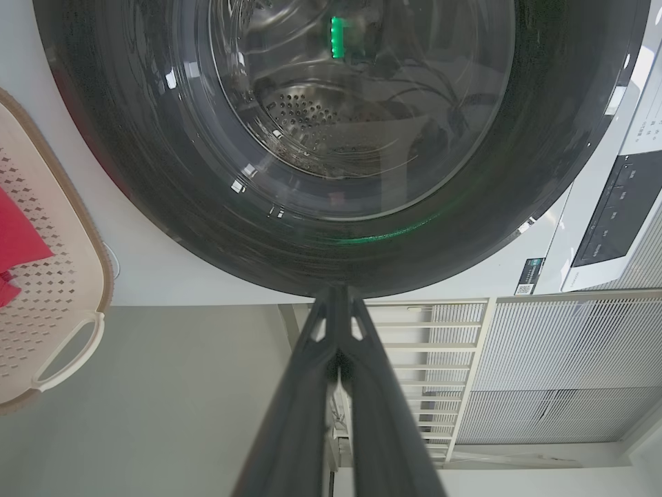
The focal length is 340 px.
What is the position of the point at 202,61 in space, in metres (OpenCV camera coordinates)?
(-0.130, -0.189, 0.336)

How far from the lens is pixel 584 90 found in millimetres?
259

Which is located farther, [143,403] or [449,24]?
[143,403]

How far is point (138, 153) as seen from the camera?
1.083ft

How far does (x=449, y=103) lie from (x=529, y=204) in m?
0.13

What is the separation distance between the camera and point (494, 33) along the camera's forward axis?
0.29 meters

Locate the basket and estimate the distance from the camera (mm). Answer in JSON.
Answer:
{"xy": [68, 255], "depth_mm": 424}

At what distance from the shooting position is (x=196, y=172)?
357 mm

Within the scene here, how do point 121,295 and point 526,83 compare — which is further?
point 121,295

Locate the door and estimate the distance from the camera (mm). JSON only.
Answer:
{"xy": [124, 173], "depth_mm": 342}

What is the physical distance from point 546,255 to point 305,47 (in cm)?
38.1

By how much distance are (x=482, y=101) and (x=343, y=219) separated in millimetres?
189

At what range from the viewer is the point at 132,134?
0.32m

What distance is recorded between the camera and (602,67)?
0.817 feet

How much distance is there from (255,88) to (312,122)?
70 mm

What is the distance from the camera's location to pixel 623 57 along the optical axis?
0.24 meters

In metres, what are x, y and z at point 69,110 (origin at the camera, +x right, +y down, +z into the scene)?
(-0.248, -0.130, 0.313)

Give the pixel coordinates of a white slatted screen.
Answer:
(586, 358)

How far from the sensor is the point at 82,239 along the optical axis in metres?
0.42

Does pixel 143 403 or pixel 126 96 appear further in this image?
pixel 143 403
